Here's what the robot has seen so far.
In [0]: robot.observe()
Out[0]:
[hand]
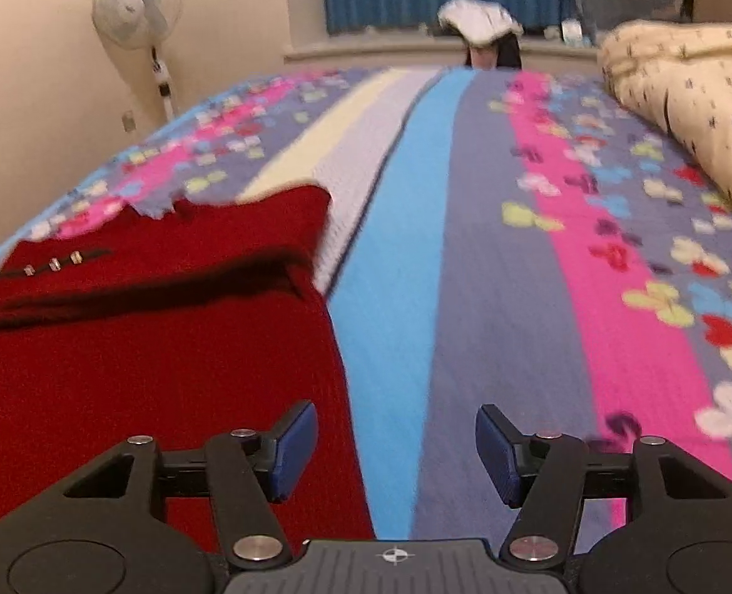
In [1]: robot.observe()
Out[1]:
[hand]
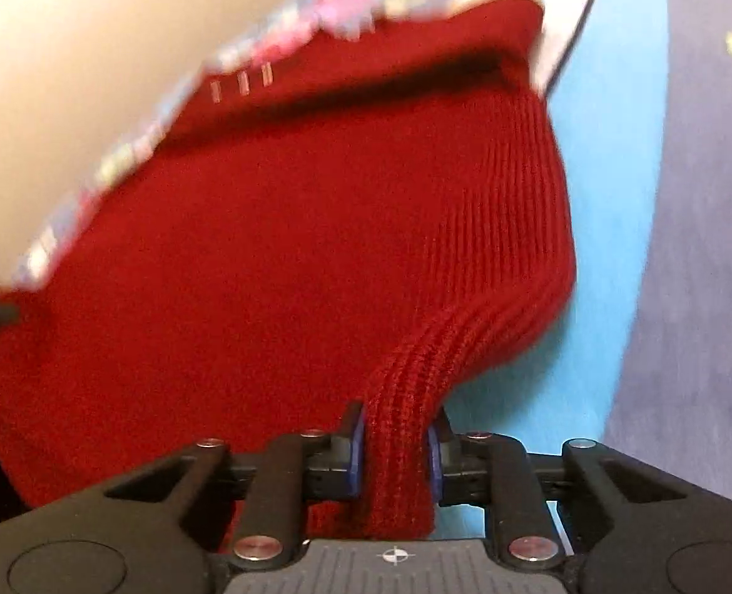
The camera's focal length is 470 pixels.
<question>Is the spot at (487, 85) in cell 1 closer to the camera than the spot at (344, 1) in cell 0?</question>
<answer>yes</answer>
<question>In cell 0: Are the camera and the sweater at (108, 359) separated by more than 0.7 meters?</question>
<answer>no</answer>
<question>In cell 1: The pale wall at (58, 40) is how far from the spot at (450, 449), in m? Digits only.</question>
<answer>1.630</answer>
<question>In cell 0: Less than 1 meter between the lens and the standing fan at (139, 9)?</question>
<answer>no</answer>
